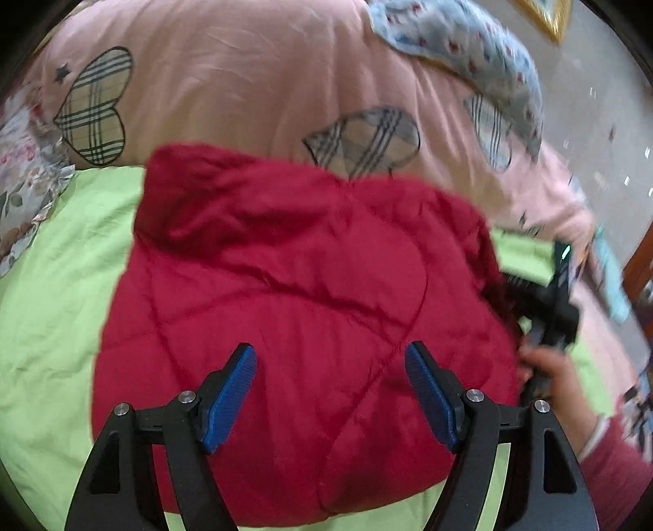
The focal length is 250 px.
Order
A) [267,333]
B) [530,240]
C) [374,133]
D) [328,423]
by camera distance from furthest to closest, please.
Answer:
[530,240]
[374,133]
[267,333]
[328,423]

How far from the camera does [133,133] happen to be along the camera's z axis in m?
0.265

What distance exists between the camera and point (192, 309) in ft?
0.493

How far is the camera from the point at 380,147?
390 millimetres

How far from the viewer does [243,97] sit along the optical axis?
28.3cm

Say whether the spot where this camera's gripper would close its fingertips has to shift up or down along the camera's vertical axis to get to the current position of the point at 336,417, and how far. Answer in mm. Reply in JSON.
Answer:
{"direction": "down", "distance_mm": 45}

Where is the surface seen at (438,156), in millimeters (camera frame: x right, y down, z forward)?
(207, -228, 419)

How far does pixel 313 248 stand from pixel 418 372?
0.375 ft

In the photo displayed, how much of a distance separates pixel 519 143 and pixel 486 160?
16.5 centimetres

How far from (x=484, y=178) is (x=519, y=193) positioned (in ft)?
0.522

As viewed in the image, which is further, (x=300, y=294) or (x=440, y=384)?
(x=300, y=294)

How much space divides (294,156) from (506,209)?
542 mm

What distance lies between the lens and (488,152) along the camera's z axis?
44.0cm

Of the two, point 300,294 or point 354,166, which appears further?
point 354,166

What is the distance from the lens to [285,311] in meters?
0.161

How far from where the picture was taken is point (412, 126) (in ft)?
1.212

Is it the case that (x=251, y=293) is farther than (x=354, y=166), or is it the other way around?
(x=354, y=166)

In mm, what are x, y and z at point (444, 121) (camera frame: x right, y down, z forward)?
(215, -290, 379)

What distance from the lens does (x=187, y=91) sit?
0.249 metres

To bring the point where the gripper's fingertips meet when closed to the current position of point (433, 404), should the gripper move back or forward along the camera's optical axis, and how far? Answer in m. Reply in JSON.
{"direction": "back", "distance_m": 0.050}

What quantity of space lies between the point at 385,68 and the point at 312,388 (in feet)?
1.416

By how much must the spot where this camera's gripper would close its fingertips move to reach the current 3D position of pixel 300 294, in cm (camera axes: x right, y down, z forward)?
(-1.9, -2.2, 4.0)

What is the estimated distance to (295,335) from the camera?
0.152 m

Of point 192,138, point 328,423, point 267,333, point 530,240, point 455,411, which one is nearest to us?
point 455,411

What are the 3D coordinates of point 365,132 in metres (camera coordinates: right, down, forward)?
(0.057, -0.233, 0.366)

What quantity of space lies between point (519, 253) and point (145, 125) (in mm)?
893

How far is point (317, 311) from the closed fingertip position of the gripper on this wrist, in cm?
3.6
